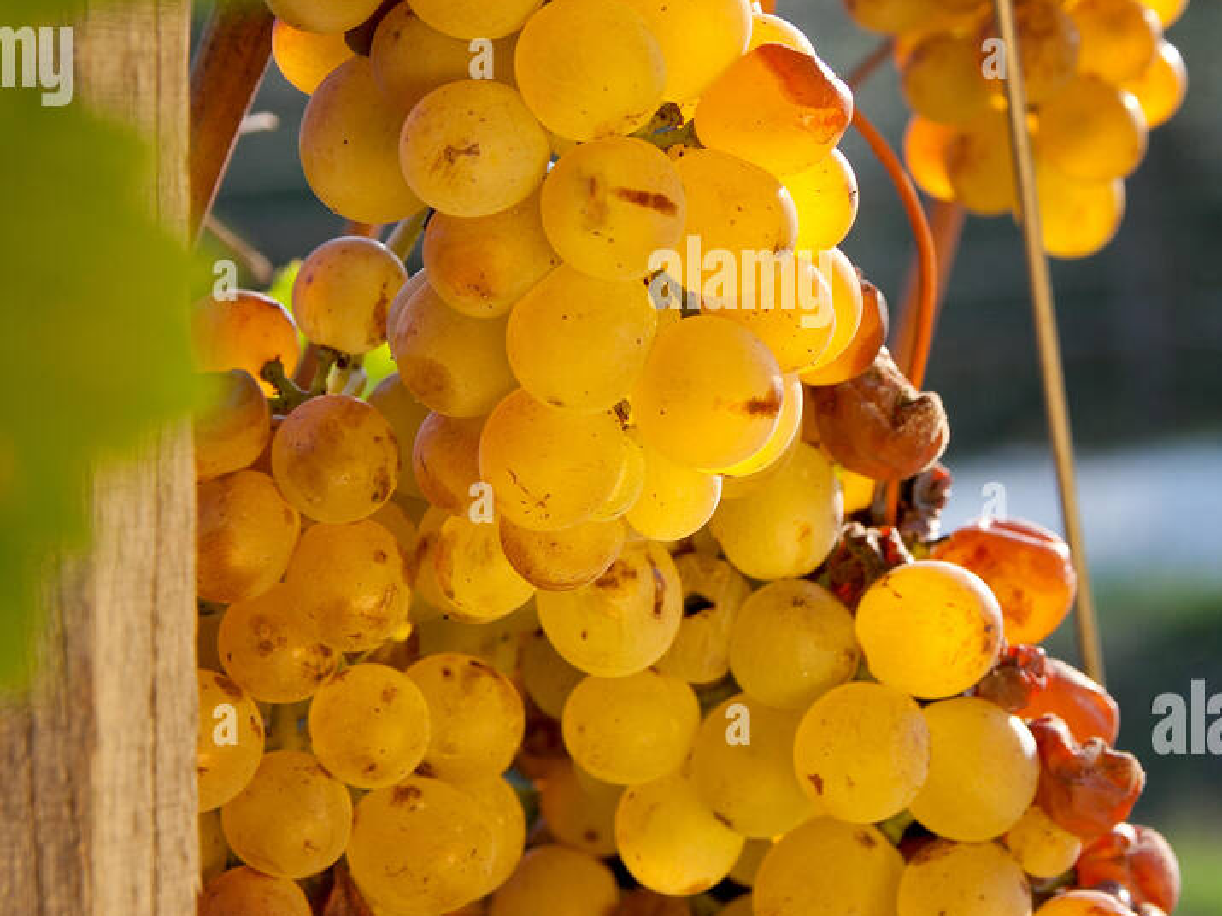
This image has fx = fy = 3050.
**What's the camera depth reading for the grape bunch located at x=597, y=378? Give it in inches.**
10.4

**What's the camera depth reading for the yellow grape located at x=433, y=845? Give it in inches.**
11.4

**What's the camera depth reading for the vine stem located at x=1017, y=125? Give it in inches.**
12.9

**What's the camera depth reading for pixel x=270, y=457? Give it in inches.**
11.3

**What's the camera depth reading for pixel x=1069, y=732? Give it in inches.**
12.2

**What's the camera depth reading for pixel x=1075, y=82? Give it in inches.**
15.1

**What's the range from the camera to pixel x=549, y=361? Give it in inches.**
10.4

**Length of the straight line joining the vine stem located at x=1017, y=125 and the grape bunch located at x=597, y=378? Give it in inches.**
3.2

